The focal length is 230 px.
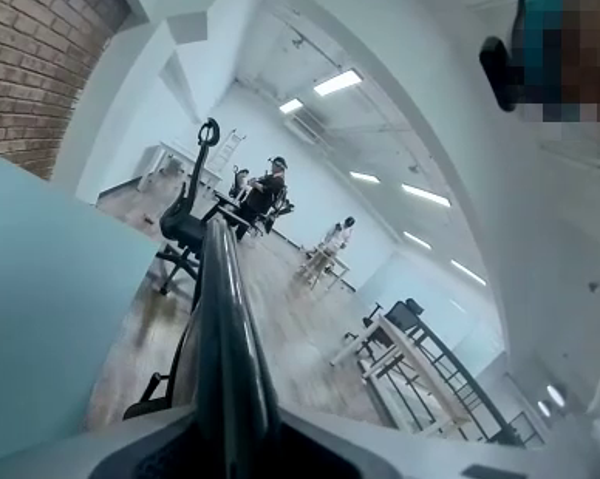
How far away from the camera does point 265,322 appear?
2277 mm

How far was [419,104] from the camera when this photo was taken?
1740 millimetres

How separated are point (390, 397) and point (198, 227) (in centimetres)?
317.5

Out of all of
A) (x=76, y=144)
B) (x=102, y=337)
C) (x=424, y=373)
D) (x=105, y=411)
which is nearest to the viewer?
(x=102, y=337)

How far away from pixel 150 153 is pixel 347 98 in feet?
13.113

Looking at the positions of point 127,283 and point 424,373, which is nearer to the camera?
point 127,283

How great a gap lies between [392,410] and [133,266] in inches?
133.22

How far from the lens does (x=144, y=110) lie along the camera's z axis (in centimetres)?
201.4

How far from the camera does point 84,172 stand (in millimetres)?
1043

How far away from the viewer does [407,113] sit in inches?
75.00

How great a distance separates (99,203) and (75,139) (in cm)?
121.6

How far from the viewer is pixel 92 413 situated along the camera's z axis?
48.6 cm

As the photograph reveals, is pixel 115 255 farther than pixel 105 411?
No

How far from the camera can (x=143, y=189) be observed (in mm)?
3138

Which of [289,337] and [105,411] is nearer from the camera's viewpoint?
[105,411]

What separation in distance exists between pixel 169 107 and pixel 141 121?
2.836ft

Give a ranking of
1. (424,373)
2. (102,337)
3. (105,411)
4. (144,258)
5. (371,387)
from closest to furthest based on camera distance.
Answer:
(102,337) < (144,258) < (105,411) < (424,373) < (371,387)

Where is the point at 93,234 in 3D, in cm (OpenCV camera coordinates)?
(-37.2, -2.9, 32.8)

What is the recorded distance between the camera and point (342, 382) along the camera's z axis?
7.754 feet

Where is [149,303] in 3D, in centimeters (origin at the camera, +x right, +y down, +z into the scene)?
(-96.9, 39.3, 126.1)

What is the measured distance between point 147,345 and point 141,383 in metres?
0.256

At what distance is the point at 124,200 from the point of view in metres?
2.349

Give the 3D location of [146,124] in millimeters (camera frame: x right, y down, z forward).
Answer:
(-1673, -1440, 2286)
